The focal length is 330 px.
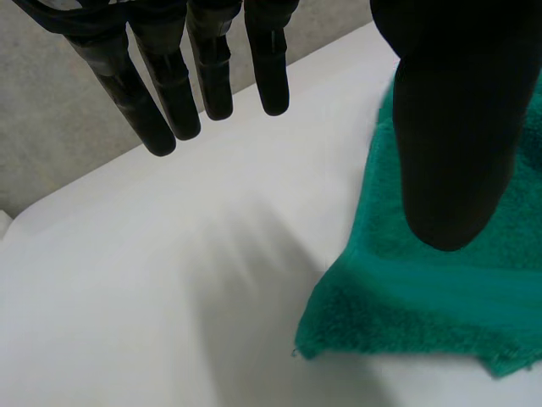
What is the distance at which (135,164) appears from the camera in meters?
0.57

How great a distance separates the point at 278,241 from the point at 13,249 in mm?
437

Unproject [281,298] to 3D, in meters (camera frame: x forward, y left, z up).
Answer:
(0.268, -0.008, -0.075)

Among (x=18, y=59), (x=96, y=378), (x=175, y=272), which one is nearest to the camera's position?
(x=96, y=378)

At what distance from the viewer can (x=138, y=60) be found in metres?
0.57

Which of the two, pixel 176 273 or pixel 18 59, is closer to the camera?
pixel 176 273

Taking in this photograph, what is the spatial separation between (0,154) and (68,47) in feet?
0.71

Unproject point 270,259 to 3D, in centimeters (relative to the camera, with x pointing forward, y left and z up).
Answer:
(30.1, 0.1, -4.8)

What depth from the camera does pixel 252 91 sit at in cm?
61.6

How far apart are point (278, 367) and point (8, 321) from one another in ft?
1.07

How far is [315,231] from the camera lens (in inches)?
12.03

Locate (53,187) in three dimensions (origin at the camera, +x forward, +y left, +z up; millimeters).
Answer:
(614, 406, 34)

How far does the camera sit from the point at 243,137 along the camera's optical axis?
0.48 meters

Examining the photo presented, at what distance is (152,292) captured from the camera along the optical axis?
32.4 centimetres

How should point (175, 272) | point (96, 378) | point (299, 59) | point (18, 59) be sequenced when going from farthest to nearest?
point (299, 59), point (18, 59), point (175, 272), point (96, 378)

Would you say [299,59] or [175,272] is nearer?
[175,272]

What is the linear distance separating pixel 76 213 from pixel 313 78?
1.427 ft

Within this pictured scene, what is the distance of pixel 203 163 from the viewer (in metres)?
0.47

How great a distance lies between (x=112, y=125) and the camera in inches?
23.78

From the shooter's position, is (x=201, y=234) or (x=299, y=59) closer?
(x=201, y=234)

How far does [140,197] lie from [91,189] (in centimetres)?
14.8

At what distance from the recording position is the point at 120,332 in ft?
0.98

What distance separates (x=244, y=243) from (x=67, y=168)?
0.46 m
